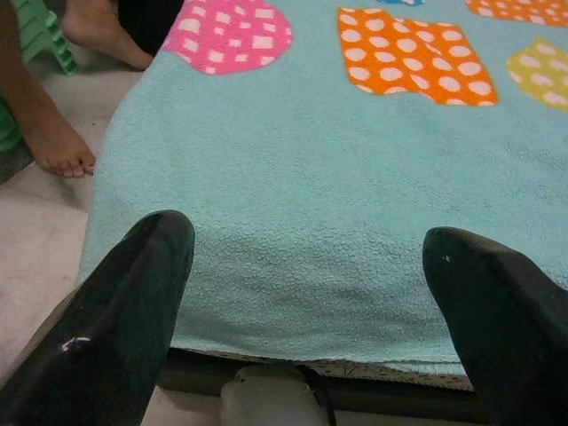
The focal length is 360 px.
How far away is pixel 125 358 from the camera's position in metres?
0.062

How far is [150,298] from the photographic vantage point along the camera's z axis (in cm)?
7.0

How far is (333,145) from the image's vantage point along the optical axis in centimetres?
24.1

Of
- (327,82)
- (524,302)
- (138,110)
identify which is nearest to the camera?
(524,302)

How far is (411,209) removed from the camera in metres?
0.215

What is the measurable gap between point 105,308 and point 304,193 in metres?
0.162

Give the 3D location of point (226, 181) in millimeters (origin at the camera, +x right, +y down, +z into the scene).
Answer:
(-35, -18, 212)

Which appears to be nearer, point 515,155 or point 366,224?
point 366,224

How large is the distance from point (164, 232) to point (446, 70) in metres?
0.322

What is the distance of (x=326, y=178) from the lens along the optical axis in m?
0.222

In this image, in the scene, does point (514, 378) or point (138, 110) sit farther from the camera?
point (138, 110)

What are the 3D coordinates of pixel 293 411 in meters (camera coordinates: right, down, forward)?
(0.004, 0.138, 0.248)

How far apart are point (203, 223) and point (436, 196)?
141 mm

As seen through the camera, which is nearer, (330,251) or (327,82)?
(330,251)

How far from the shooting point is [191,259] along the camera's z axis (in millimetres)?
103

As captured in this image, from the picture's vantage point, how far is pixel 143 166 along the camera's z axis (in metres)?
0.211

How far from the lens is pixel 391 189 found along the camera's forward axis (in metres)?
0.223

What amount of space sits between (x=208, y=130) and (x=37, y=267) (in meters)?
0.594

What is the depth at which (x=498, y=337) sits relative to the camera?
0.069m

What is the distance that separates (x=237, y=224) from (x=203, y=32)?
190mm

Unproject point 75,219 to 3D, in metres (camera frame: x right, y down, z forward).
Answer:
(-0.421, 0.016, 0.717)

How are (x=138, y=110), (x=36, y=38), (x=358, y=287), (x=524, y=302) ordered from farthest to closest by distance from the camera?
(x=36, y=38) → (x=138, y=110) → (x=358, y=287) → (x=524, y=302)

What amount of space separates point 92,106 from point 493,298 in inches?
38.51
